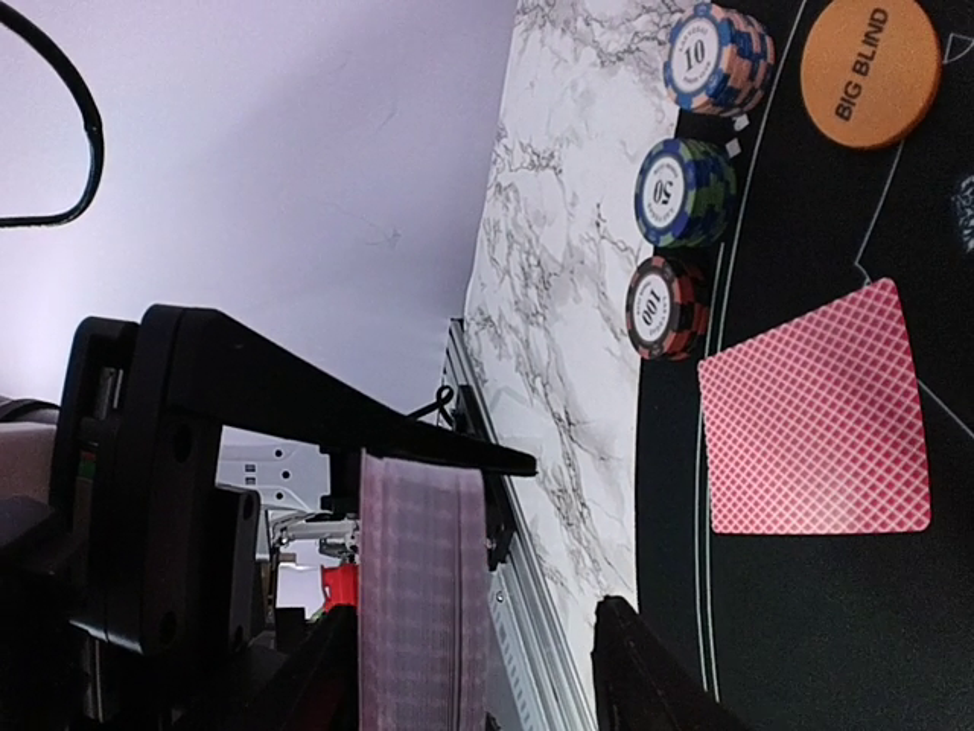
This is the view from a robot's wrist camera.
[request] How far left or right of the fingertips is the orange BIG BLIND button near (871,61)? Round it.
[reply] Right 10cm.
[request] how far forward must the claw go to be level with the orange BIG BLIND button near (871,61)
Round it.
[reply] 6cm.
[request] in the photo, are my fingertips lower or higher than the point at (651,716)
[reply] Higher.
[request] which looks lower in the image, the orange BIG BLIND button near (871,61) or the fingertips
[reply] The fingertips.
